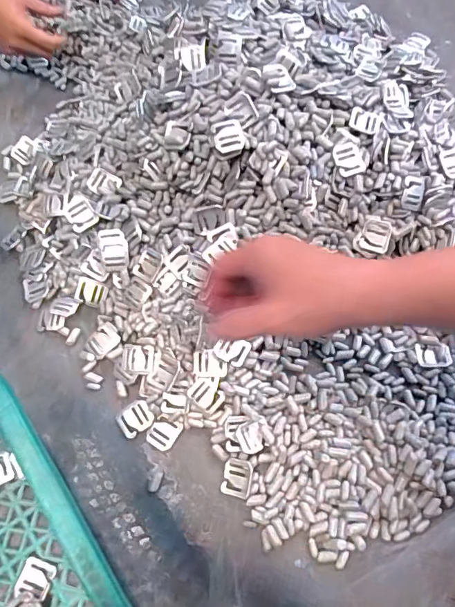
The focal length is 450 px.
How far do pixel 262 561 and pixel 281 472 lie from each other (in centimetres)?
8.0

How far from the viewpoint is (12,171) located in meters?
0.599

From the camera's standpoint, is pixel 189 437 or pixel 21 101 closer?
pixel 189 437

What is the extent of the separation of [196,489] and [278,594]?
0.117 metres

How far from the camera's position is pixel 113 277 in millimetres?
508

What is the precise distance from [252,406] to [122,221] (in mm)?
249

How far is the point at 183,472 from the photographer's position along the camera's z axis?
46.0 centimetres

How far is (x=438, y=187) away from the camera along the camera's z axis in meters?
0.510

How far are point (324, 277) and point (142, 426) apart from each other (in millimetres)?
297

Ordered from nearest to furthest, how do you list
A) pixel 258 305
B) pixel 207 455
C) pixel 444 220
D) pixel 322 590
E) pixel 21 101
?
pixel 258 305 < pixel 322 590 < pixel 207 455 < pixel 444 220 < pixel 21 101

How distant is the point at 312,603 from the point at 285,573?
0.105ft

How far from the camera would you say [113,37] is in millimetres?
654

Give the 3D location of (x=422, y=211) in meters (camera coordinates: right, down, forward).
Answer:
(0.224, -0.105, 0.522)

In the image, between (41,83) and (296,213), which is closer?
(296,213)

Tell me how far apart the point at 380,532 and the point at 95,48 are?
2.357 feet

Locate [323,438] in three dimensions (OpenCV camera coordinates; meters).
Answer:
(0.097, 0.136, 0.455)

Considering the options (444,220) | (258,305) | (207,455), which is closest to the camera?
(258,305)

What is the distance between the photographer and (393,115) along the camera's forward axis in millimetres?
525

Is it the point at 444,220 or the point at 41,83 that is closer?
the point at 444,220

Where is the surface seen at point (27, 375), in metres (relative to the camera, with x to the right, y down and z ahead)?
(-0.217, 0.078, 0.492)

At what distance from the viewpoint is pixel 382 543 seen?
0.413m

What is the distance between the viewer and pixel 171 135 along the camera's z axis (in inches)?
19.05

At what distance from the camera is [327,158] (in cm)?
48.7
